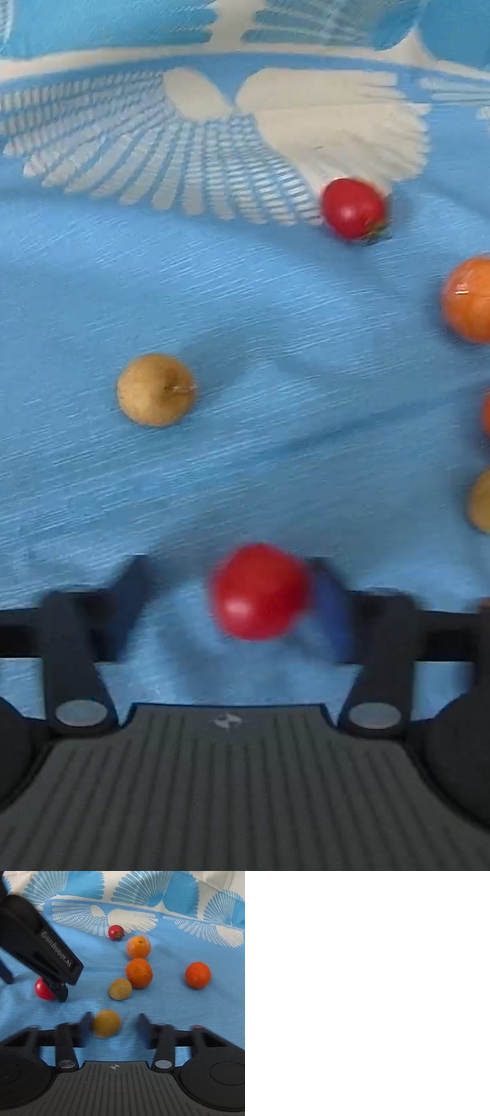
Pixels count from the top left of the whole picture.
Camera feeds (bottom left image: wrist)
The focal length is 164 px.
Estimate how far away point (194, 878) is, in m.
0.36
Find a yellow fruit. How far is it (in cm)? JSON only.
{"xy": [106, 1023], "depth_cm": 13.6}
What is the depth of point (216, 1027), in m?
0.14
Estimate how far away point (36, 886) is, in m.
0.37
